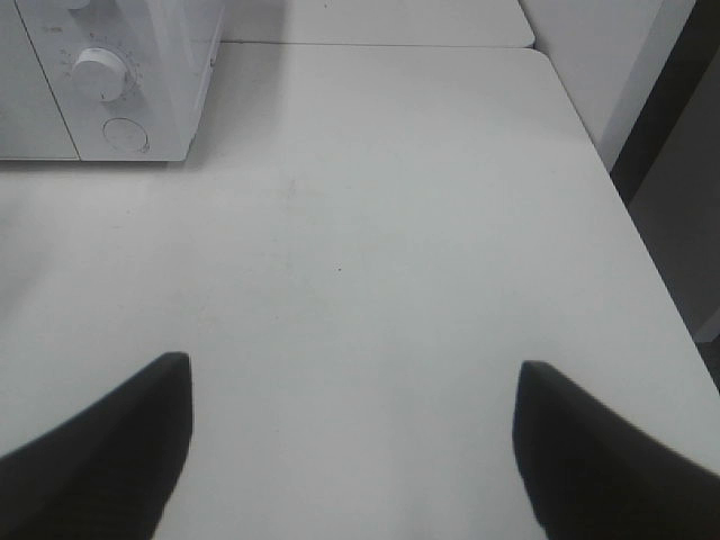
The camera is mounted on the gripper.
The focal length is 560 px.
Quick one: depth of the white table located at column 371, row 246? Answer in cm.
46.3 centimetres

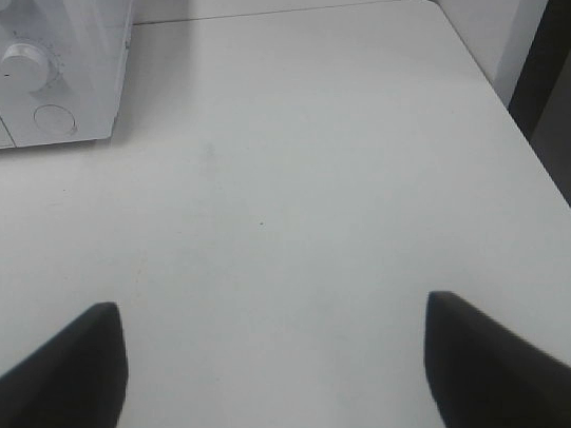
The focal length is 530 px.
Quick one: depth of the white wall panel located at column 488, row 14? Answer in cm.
57.4 centimetres

